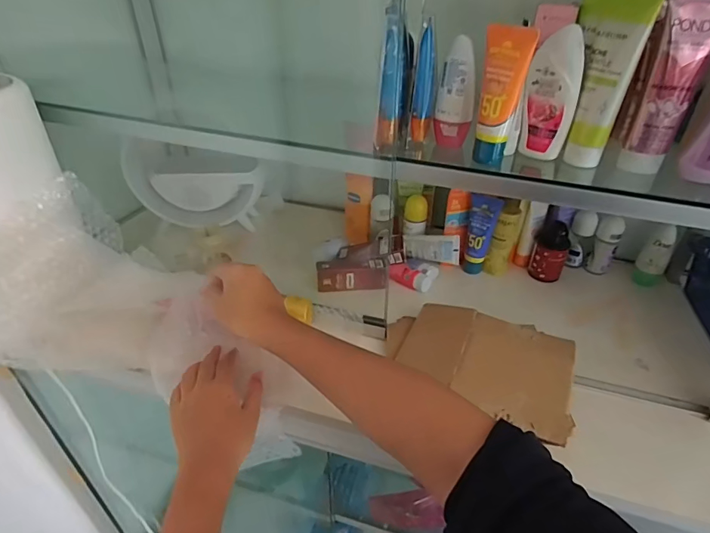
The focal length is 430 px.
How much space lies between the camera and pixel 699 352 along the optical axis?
1.960 feet

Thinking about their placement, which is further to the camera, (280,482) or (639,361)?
(280,482)

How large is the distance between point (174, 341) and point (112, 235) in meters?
0.186

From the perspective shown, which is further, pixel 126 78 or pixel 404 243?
pixel 126 78

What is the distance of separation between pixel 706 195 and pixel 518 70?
0.246 metres

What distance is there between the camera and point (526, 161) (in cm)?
49.3

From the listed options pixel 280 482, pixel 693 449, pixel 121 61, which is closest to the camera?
pixel 693 449

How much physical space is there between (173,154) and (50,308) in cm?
48.5

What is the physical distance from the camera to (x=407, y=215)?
2.425ft

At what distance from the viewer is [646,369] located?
0.550 meters

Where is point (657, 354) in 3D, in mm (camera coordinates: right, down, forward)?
(418, 122, 569)

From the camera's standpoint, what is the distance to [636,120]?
0.441 metres

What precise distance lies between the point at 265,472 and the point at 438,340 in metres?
0.876

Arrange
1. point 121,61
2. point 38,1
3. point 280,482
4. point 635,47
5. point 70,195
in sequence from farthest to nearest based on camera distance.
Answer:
point 280,482
point 121,61
point 38,1
point 70,195
point 635,47

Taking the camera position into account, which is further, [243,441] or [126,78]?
[126,78]

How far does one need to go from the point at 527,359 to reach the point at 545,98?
291mm

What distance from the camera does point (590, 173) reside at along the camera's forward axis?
18.55 inches

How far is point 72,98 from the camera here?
0.728 metres

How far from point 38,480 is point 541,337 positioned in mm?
1021

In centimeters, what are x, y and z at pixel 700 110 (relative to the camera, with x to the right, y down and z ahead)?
(35.7, -16.0, 43.5)

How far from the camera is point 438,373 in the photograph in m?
0.493

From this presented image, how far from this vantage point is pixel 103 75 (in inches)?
30.33

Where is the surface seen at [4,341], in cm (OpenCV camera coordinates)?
(-38.9, 8.5, 50.8)
